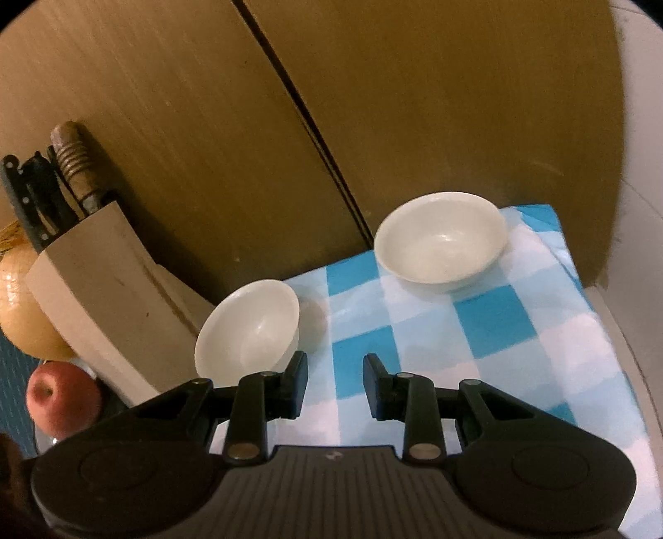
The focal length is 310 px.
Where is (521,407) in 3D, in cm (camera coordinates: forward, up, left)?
(6.8, -3.2, -5.0)

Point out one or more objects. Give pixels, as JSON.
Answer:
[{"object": "knife handles", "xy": [50, 174]}]

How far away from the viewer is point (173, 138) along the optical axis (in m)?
0.24

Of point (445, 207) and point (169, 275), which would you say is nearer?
point (445, 207)

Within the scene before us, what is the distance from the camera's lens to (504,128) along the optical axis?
23.7 cm

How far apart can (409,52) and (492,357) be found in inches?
9.80

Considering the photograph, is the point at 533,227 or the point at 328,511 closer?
the point at 328,511

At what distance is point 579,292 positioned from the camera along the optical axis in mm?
198

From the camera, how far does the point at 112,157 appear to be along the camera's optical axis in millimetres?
240

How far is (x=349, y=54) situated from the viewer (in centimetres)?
19.7

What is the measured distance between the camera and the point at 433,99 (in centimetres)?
22.3

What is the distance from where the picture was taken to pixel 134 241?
0.894 ft

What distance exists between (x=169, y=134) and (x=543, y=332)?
1.190 ft

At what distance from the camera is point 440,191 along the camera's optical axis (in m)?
0.29

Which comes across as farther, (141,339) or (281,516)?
(141,339)

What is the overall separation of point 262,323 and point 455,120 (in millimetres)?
270

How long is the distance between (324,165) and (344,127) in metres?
0.04

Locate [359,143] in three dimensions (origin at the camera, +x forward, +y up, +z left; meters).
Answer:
(0.255, 0.128, -0.023)
